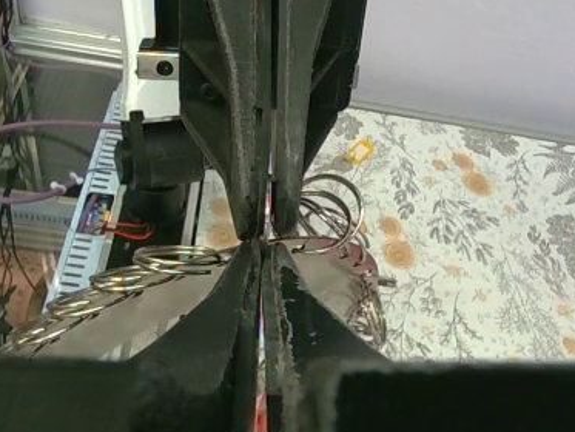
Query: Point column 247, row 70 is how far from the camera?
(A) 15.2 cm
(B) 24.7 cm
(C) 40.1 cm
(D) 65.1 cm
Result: (A)
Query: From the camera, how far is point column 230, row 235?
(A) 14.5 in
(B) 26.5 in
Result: (B)
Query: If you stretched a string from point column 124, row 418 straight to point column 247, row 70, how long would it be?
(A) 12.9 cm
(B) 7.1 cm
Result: (A)
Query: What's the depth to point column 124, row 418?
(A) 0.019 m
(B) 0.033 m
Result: (B)
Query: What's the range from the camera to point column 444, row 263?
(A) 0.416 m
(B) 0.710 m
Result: (B)
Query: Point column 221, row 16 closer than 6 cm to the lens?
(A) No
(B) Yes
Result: (A)
